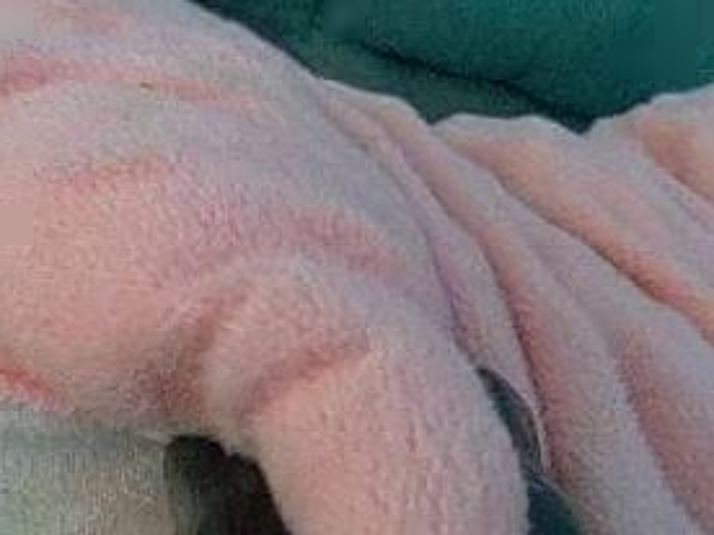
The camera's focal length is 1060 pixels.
- Estimate depth: the point at (422,368).
- It's roughly 6 cm from the lens.
- Straight-line distance, the point at (386,329) to the point at (84,339)?
- Approximately 2 cm.
- i need the depth for the point at (697,233)
- 15 cm.
- what depth is the point at (143,264) at
- 7 cm.
- Estimate the distance between the camera and the point at (53,298).
- Looks like 7 cm.
